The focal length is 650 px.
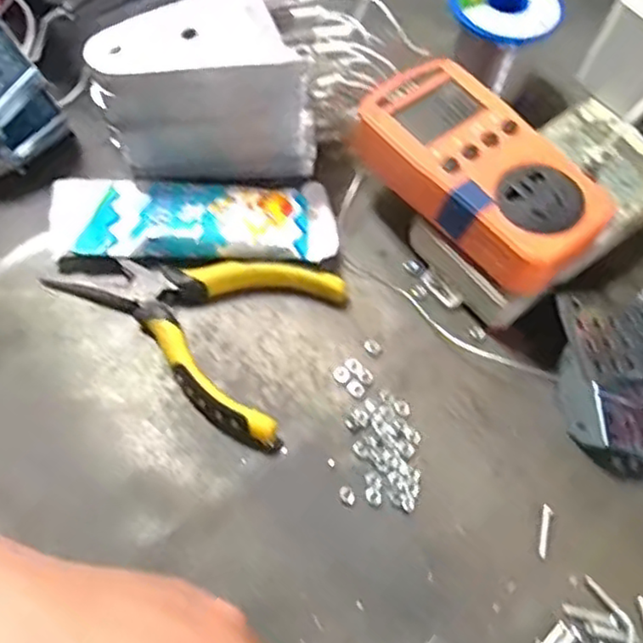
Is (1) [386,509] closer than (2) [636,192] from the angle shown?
Yes

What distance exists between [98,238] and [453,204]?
186 millimetres

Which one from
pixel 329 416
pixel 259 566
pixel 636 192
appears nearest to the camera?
pixel 259 566

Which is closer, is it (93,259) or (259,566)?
(259,566)

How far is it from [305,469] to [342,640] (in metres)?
0.075

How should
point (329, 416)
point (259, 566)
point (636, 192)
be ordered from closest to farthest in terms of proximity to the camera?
point (259, 566), point (329, 416), point (636, 192)

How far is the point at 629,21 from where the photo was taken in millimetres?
352

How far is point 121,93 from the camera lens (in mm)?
320

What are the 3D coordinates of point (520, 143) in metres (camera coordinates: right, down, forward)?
(0.098, -0.088, 0.324)

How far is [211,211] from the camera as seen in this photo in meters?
0.354

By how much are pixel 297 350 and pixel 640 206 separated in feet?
0.659

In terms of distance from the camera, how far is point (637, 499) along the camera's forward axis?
313 millimetres

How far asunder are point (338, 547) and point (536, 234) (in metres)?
0.168

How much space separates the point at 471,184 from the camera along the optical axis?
31.0 centimetres

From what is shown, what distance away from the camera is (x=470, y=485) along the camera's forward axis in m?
0.311

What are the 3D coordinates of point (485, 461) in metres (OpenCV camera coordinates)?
(0.079, 0.068, 0.316)

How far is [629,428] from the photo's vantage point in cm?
32.0

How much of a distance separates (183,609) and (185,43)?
0.255 meters

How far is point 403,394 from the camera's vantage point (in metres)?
0.330

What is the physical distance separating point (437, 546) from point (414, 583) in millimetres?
19

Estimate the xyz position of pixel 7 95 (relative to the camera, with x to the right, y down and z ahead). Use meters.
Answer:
(-0.166, -0.119, 0.344)

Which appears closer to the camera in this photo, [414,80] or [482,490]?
[482,490]

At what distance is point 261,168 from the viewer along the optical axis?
0.379 metres
